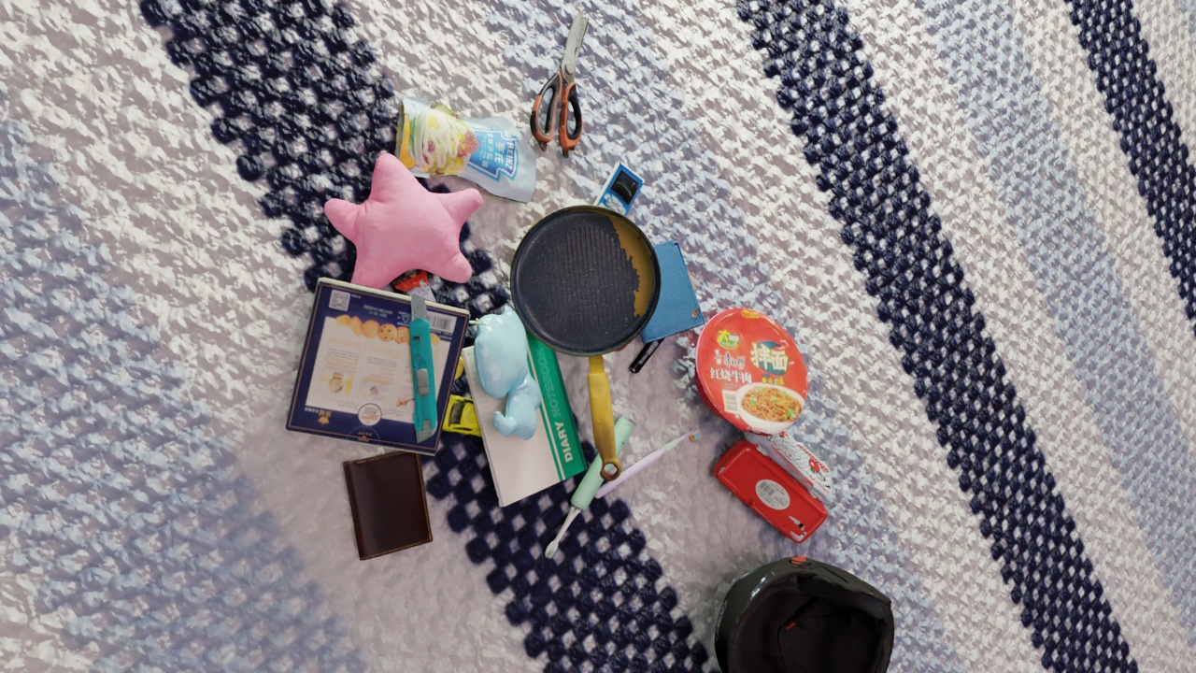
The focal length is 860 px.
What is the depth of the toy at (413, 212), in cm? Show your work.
Edge pixels: (325, 203), (482, 203)
True span parallel to the image plane: about 19.5 cm
Span in pixels = 482 - 325 = 157 px
Distance = focal length * true span / span in pixels = 860 * 19.5 / 157 = 106.8 cm
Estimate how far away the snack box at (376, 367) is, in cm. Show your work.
Edge pixels: (395, 293), (361, 442)
True span parallel to the image plane: about 18.2 cm
Span in pixels = sqrt((395 - 361)^2 + (442 - 293)^2) = 153 px
Distance = focal length * true span / span in pixels = 860 * 18.2 / 153 = 102.3 cm
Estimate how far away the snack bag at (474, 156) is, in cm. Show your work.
Edge pixels: (397, 131), (536, 166)
True span parallel to the image plane: about 18.7 cm
Span in pixels = sqrt((536 - 397)^2 + (166 - 131)^2) = 143 px
Distance = focal length * true span / span in pixels = 860 * 18.7 / 143 = 112.5 cm
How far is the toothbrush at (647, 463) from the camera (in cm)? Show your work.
Edge pixels: (596, 492), (699, 431)
True span parallel to the image plane: about 17.3 cm
Span in pixels = sqrt((699 - 596)^2 + (492 - 431)^2) = 120 px
Distance = focal length * true span / span in pixels = 860 * 17.3 / 120 = 124.0 cm
